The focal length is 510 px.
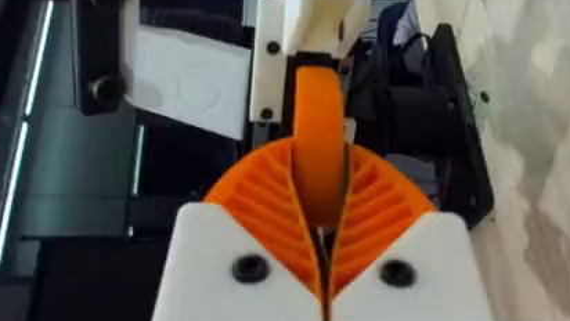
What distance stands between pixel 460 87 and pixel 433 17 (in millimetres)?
125

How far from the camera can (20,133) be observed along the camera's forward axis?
3170mm

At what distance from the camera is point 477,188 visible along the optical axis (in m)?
0.403

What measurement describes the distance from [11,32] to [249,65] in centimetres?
339.9

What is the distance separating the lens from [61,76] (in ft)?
11.097

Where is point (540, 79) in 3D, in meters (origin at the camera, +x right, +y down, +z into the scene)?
(0.174, -0.055, 0.333)

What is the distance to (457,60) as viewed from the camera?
46.6cm

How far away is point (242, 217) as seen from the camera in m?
0.165

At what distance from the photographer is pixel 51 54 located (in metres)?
3.383

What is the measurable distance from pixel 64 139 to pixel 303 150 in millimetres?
3445

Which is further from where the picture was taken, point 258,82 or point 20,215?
point 20,215

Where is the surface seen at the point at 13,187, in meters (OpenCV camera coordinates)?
(-1.592, 0.155, 3.085)

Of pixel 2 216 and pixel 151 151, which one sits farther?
pixel 151 151

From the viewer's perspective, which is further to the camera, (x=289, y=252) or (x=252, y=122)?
(x=252, y=122)

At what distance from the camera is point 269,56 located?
0.901 ft

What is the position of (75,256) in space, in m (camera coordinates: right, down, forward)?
(-0.720, 0.330, 1.810)

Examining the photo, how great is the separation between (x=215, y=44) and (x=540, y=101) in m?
0.220

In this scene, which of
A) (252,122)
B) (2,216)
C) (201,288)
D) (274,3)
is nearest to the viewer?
(201,288)

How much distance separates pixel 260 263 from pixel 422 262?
0.046 m

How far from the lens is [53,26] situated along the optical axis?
3.438 meters

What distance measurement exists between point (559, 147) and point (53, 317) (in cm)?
172.7

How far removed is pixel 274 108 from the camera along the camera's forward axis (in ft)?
0.952

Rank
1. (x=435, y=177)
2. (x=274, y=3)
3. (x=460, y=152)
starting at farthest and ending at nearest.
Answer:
(x=435, y=177)
(x=460, y=152)
(x=274, y=3)
